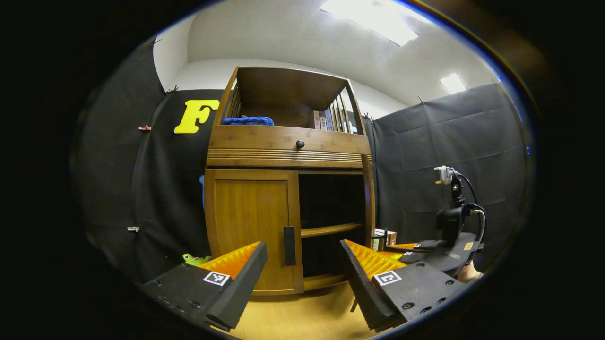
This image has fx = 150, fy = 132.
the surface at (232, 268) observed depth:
8.3 cm
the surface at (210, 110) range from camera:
82.6 cm
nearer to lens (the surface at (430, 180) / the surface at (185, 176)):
the surface at (185, 176)
